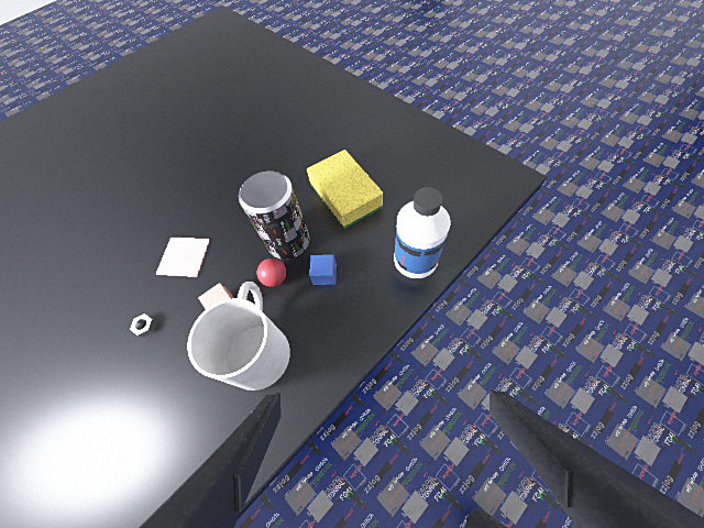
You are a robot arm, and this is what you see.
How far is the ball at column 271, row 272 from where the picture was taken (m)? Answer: The ball at column 271, row 272 sits about 0.435 m away.
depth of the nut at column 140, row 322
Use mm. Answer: Looks like 448 mm.
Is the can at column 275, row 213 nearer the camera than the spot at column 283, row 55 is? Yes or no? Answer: Yes
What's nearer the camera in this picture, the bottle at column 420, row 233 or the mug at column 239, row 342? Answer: The bottle is closer.
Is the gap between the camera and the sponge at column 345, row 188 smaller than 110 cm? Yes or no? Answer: Yes
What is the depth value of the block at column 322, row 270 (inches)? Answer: Around 17.2 in.
